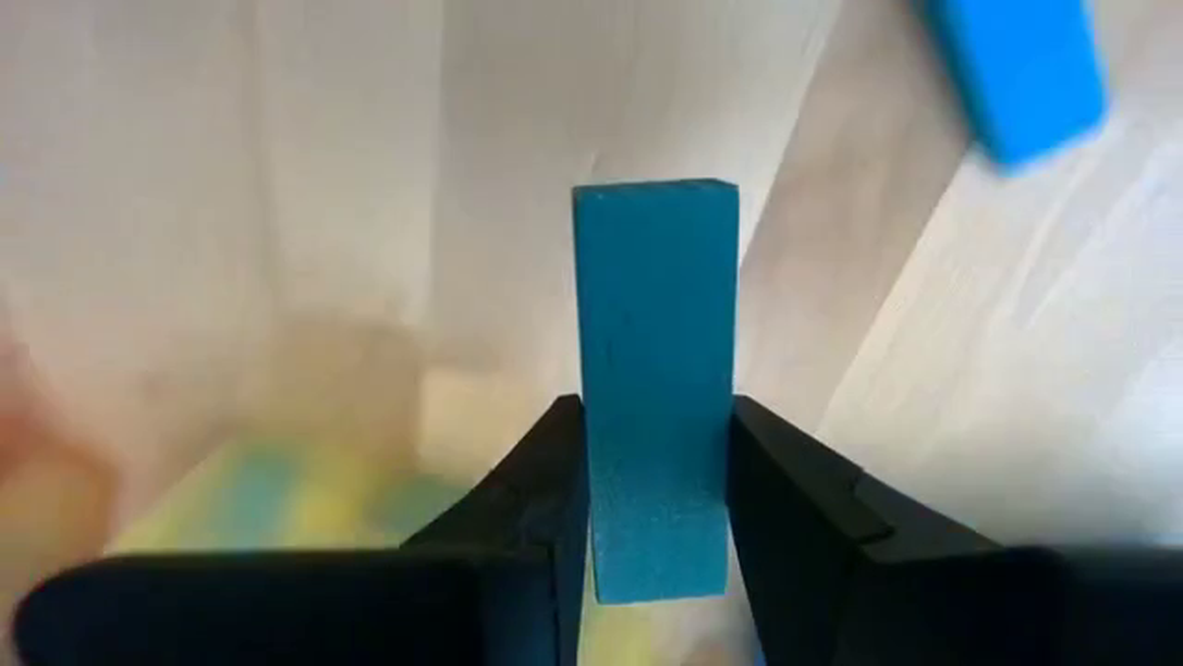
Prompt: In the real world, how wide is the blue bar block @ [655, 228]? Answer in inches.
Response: Around 0.9 inches.

